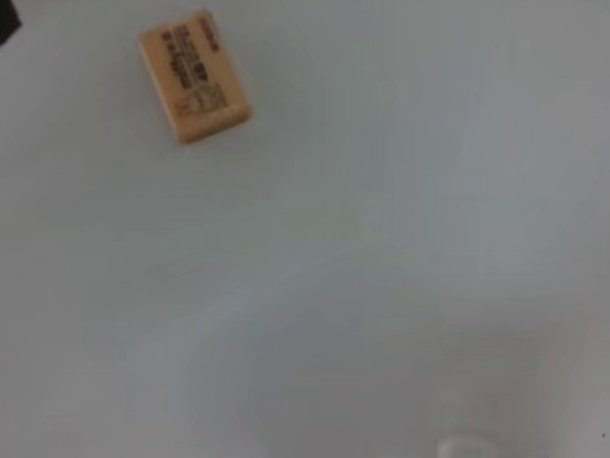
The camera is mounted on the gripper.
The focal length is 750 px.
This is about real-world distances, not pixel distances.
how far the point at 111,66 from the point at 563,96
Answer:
Straight line: 5.2 in.
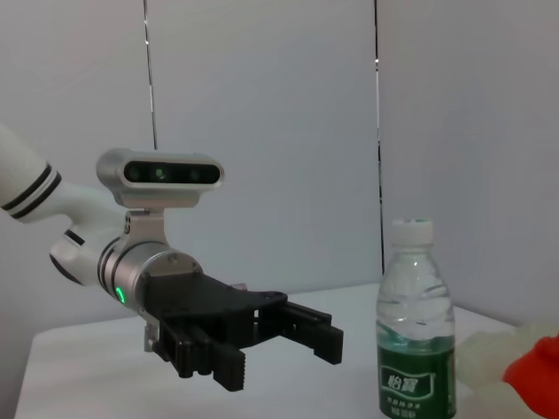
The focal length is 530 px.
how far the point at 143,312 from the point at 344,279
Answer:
Straight line: 25.9 in.
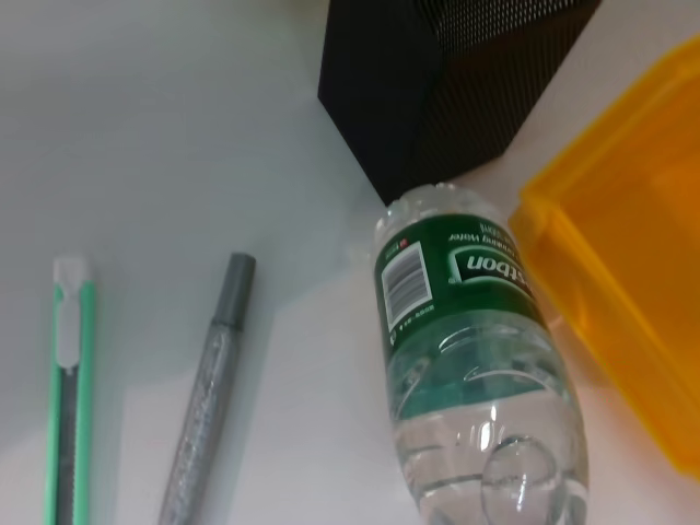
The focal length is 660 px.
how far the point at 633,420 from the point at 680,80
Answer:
Straight line: 6.0 in.
